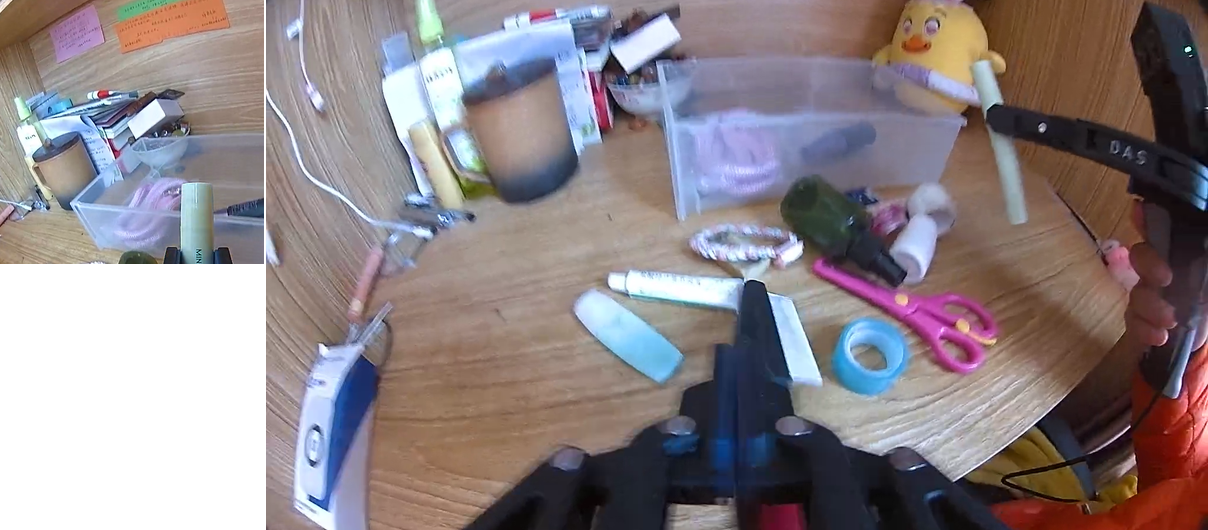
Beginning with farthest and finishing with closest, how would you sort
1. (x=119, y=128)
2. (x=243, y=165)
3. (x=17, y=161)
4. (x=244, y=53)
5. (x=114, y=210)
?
(x=17, y=161), (x=119, y=128), (x=244, y=53), (x=243, y=165), (x=114, y=210)

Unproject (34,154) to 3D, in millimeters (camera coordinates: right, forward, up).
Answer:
(-170, 431, -30)

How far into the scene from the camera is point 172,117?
442 mm

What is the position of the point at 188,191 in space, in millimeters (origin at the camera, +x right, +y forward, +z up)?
(26, 115, -27)

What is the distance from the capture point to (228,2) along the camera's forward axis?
35.6cm

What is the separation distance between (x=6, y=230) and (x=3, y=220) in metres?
0.041

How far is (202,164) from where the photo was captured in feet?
1.184

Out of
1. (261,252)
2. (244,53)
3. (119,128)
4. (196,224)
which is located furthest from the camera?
(119,128)

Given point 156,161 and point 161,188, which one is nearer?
point 161,188

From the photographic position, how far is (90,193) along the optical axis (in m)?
0.313

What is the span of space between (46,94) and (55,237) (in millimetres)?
339

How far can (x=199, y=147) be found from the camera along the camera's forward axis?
13.76 inches

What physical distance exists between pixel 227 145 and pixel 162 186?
101mm

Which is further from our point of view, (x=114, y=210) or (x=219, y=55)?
(x=219, y=55)

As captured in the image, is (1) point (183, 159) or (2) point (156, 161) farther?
(2) point (156, 161)

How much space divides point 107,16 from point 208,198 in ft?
1.504

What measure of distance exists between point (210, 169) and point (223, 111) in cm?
12.9

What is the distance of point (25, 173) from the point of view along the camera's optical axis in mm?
587

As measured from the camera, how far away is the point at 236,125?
1.406 ft

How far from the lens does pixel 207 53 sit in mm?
410

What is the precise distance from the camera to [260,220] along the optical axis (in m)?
0.165

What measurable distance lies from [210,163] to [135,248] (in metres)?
0.158

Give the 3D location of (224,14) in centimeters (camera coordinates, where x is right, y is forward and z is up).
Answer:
(13.1, 36.8, 19.4)
